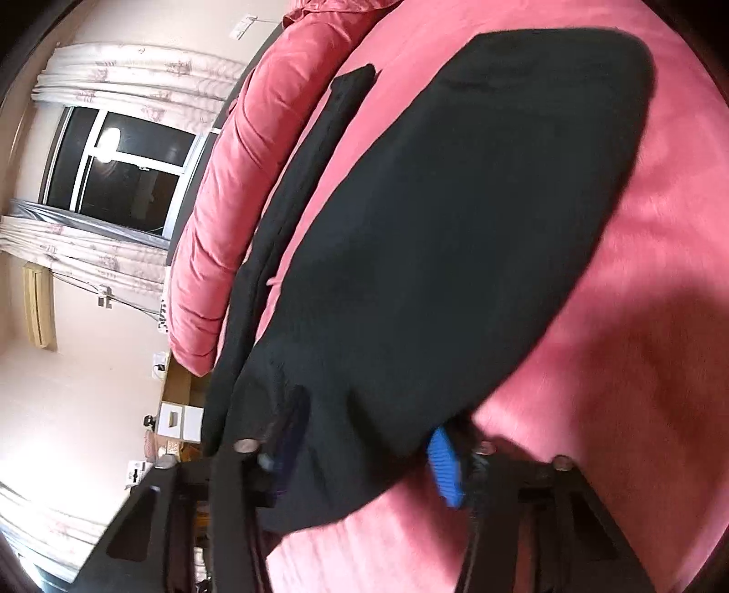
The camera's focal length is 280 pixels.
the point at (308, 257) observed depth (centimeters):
18.1
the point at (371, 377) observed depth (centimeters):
12.9
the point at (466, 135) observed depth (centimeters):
10.2
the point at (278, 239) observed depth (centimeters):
29.8
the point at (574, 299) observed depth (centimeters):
7.0
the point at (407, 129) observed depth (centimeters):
13.1
